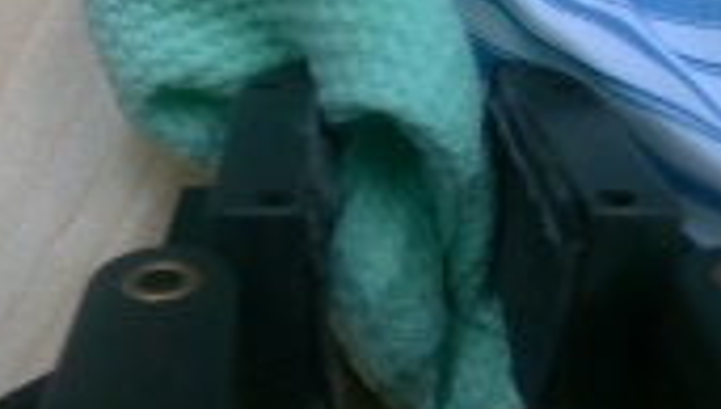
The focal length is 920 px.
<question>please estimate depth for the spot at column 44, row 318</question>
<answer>Roughly 0.104 meters</answer>
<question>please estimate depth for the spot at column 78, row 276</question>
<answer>Roughly 0.106 meters</answer>
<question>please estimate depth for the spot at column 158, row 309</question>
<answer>Roughly 0.069 meters</answer>
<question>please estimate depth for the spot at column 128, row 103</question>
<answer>Roughly 0.096 meters</answer>
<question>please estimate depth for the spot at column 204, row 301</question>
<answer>Roughly 0.069 meters</answer>
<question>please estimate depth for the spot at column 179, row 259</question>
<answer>Roughly 0.072 meters</answer>
